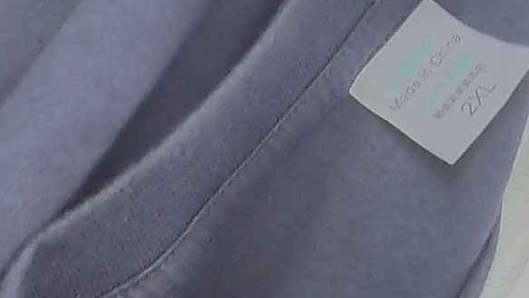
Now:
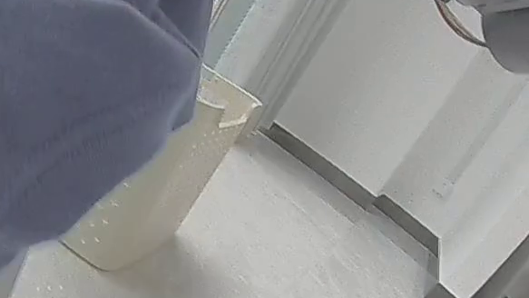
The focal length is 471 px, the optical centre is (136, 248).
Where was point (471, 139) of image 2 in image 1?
out of view
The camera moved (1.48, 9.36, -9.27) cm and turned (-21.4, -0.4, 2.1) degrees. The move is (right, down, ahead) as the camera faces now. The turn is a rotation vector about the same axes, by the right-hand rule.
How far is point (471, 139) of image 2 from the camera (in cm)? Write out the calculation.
Same point in image 1: out of view, so can't triangulate
Depth by eye ~ 215.9 cm
